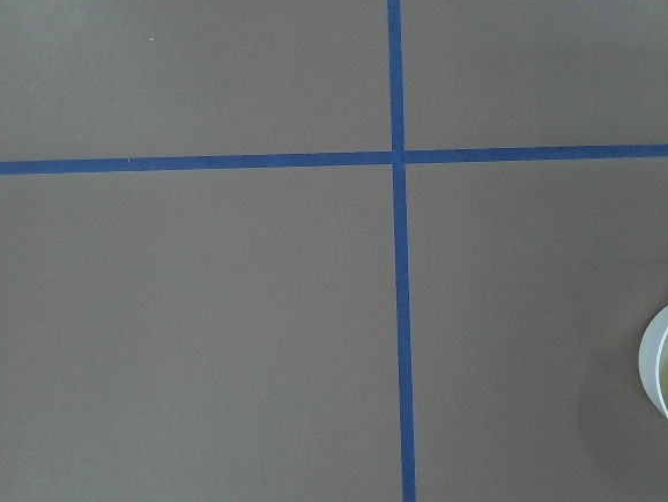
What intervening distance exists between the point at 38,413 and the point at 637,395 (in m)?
0.46

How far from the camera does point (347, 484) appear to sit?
0.41 meters

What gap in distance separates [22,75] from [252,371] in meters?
0.29

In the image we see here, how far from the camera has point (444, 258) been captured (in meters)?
0.41

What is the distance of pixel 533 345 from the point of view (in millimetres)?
405

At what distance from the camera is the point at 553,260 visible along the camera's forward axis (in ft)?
1.33

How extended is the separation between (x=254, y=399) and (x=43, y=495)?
0.588 ft

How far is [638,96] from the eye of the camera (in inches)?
15.90

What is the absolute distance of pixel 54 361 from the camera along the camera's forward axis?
41.5cm

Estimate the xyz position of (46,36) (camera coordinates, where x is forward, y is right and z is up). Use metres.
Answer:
(0.418, -0.223, 0.166)

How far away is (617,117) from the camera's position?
1.326 ft

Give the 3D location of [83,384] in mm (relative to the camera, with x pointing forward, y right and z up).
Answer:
(414, -191, -102)

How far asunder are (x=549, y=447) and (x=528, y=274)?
131 millimetres

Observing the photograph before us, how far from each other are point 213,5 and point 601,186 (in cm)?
32.7

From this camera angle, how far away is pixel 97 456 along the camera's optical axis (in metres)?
0.41

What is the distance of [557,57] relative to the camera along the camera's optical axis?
40.6 cm

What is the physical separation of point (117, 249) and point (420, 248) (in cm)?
23.2

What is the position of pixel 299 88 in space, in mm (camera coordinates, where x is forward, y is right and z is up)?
(412, -26, 124)
